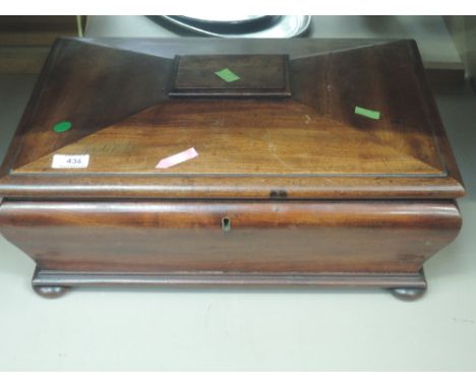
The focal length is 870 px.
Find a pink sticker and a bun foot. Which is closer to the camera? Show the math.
Pink sticker: pixel (177, 158), depth ~ 66.2 cm
Bun foot: pixel (50, 291), depth ~ 73.7 cm
Compare the depths: 66.2 < 73.7
Closer to the camera: pink sticker
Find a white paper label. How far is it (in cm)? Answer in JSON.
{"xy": [70, 162], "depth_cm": 66.3}
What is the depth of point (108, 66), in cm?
75.5
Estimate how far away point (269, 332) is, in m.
0.718
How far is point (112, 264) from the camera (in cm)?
72.0
